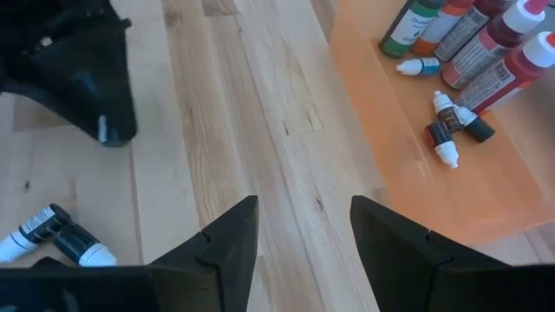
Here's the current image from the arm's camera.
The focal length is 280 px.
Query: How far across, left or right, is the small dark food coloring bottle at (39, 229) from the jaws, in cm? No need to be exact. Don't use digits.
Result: seventeen centimetres left
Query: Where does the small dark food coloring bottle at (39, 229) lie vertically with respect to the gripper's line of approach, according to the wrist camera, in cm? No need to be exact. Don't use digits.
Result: six centimetres down
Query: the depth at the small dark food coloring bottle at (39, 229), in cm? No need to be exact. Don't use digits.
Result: nineteen centimetres
